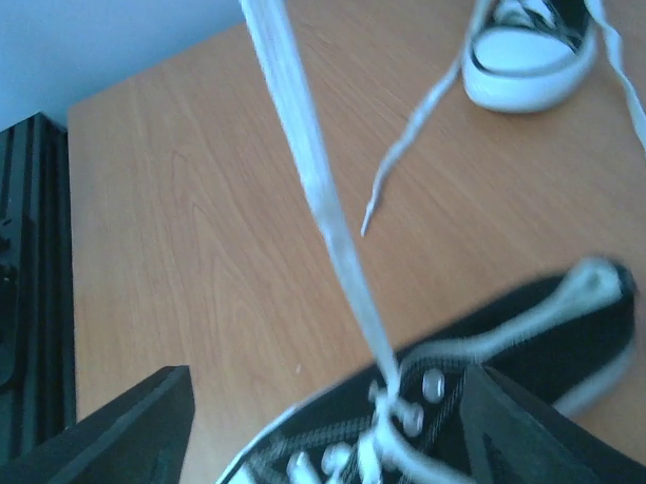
Question: For pixel (114, 172) and pixel (244, 356), whose distance to the camera is larger?
Answer: Pixel (114, 172).

Question: Pixel (205, 150) is it farther from camera than pixel (392, 468)? (yes/no)
Answer: Yes.

Question: How far away does pixel (74, 288) sit from the point where this was shot? Roughly is fine. Spell it out.
Answer: Thirty-five centimetres.

Question: the depth at pixel (428, 15)? Roughly is fine. Spell it out.
Answer: Forty-four centimetres.

Question: How far from pixel (114, 172) is pixel (74, 288)? Roughly is fine. Spell it out.
Answer: Fourteen centimetres.

Question: Find the depth of pixel (219, 363). Roughly is fine. Spell it out.
Answer: Twenty-eight centimetres.

